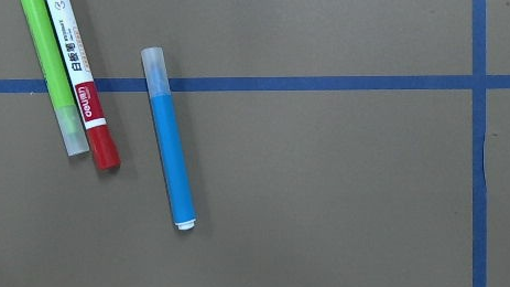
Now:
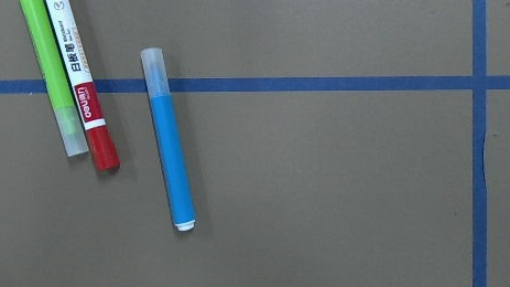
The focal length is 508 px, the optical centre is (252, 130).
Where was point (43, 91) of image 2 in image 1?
[44, 90]
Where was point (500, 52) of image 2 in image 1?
[500, 51]
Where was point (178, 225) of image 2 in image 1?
[179, 224]
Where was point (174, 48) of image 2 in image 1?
[175, 47]
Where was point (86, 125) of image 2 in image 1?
[87, 124]
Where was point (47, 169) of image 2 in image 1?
[48, 168]
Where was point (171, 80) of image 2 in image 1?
[171, 79]
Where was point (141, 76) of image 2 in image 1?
[142, 76]
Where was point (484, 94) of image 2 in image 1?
[483, 93]
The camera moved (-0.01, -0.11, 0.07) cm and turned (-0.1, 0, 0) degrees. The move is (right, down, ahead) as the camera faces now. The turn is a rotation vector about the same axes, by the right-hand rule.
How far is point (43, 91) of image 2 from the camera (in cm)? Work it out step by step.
Same point in image 1: (44, 90)
Lens distortion: small
With the camera's turn undone = (44, 90) rotated by (0.1, 0, 0) degrees = (44, 89)
Parallax in y = 89 - 91 = -2 px, too small to triangulate
Depth by eye ≈ 38.2 cm
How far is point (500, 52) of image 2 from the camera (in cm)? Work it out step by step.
Same point in image 1: (500, 51)
Lens distortion: small
With the camera's turn undone = (500, 51) rotated by (0.1, 0, 0) degrees = (500, 50)
Parallax in y = 50 - 52 = -2 px, too small to triangulate
Depth by eye ≈ 37.0 cm
